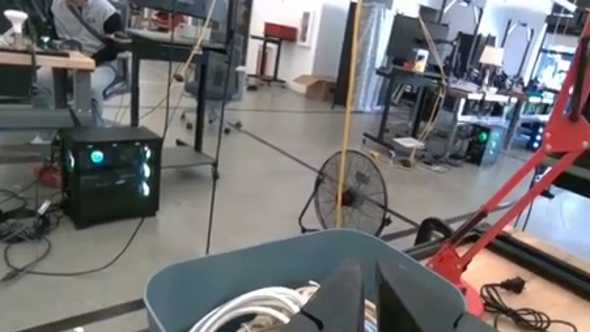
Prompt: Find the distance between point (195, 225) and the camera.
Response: Roughly 8.7 ft

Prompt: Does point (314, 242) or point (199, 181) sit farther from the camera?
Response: Point (199, 181)

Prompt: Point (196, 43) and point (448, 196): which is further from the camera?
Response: Point (448, 196)

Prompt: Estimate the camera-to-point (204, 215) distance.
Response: Roughly 9.2 ft

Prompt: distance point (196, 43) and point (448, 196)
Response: Roughly 8.0 ft

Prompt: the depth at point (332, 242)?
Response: Roughly 1.6 ft

